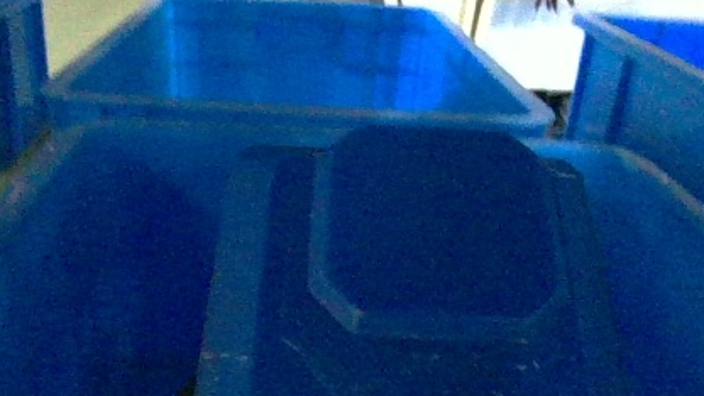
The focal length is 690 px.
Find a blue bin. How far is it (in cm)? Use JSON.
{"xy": [202, 58], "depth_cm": 77.5}
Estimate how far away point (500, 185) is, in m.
0.074
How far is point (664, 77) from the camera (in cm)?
59.2
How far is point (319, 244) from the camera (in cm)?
6.8
